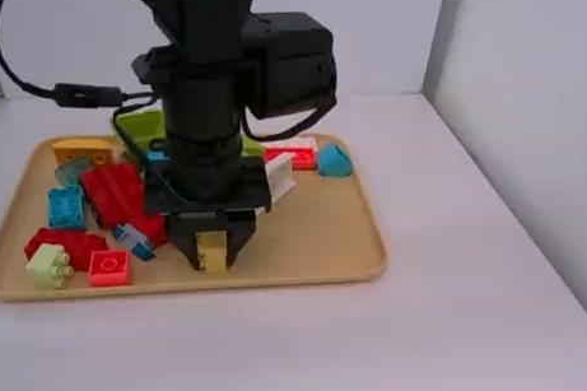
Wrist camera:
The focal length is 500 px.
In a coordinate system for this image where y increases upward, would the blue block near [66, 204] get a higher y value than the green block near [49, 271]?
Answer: Yes
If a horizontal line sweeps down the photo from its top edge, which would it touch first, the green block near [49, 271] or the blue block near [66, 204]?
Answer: The blue block
